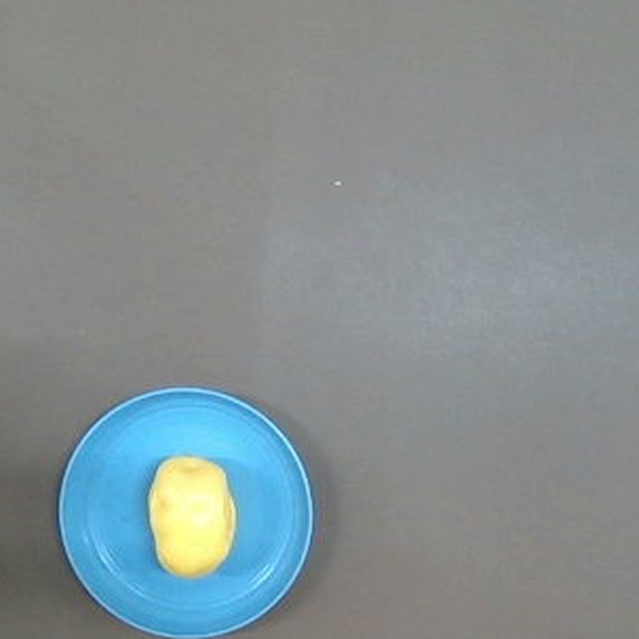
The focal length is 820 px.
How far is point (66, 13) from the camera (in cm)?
62.5
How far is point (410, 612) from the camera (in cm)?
66.3
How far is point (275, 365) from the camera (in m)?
0.647
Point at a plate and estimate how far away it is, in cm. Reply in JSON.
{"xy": [157, 427], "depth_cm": 64.6}
